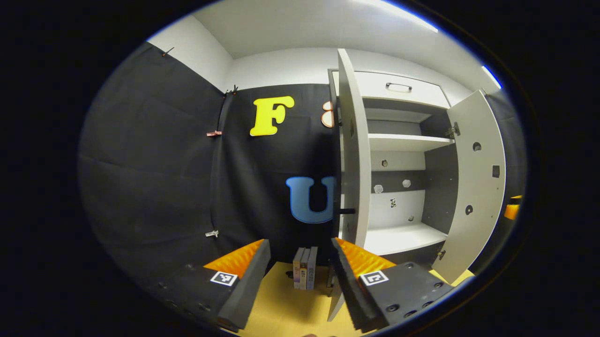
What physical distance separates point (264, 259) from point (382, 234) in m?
0.692

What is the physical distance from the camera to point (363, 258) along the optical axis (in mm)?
92

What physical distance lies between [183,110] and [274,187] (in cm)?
81.7

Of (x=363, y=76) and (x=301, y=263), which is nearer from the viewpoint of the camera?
(x=363, y=76)

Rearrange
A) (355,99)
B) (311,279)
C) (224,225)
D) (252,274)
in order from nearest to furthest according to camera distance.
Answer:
(252,274) < (355,99) < (311,279) < (224,225)

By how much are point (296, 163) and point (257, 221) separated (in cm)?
48.0

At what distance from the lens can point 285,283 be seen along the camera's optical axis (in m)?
0.661

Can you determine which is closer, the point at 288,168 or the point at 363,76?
the point at 363,76

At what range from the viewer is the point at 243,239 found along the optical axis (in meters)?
0.870

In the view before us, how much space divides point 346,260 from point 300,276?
0.710 meters

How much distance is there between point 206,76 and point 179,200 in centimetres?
110.5

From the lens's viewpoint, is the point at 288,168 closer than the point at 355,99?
No

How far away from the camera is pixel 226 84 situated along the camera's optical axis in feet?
3.423

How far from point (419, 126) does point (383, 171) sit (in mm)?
404

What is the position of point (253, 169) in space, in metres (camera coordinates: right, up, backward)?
(-0.305, 0.017, -0.905)

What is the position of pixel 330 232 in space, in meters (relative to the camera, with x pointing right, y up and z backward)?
(0.165, -0.424, -0.854)

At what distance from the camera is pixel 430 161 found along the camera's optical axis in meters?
0.596

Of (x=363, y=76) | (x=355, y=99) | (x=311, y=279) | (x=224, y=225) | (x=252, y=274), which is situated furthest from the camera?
(x=224, y=225)

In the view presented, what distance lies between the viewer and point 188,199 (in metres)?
0.688

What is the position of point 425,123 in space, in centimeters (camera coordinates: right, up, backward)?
(66.4, 29.5, -57.9)

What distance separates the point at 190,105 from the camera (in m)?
0.674

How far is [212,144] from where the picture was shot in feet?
2.839

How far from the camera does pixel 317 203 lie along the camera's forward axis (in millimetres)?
872
